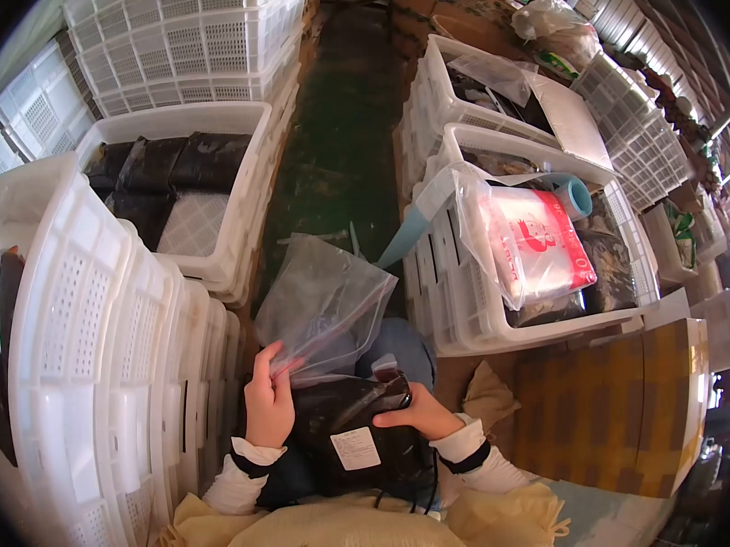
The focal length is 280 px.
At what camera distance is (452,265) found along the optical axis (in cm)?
47.2

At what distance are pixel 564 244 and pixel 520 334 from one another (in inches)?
8.87

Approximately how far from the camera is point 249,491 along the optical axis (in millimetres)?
248

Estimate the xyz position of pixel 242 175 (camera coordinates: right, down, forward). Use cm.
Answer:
(-22.2, -17.9, 45.4)

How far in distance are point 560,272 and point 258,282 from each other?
781mm

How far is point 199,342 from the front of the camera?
0.346 metres

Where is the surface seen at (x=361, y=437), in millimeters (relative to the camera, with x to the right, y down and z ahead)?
(-4, 201, 304)

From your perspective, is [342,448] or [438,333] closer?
[342,448]

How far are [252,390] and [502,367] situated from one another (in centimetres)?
69.8

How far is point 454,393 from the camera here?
0.674 meters

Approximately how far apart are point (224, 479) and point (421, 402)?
27.6cm

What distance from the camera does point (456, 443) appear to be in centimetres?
29.7

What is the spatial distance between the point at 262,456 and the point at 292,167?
98.9cm

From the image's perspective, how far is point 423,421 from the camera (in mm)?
307

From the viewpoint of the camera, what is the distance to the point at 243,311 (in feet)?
2.197

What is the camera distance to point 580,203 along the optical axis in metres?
0.451

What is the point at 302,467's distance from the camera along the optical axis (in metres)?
0.331

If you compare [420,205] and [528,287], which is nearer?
[528,287]

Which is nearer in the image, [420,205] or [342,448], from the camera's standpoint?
[342,448]

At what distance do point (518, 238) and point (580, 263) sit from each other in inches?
6.39

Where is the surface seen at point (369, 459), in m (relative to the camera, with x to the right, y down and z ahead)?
(0.005, 0.240, 0.305)
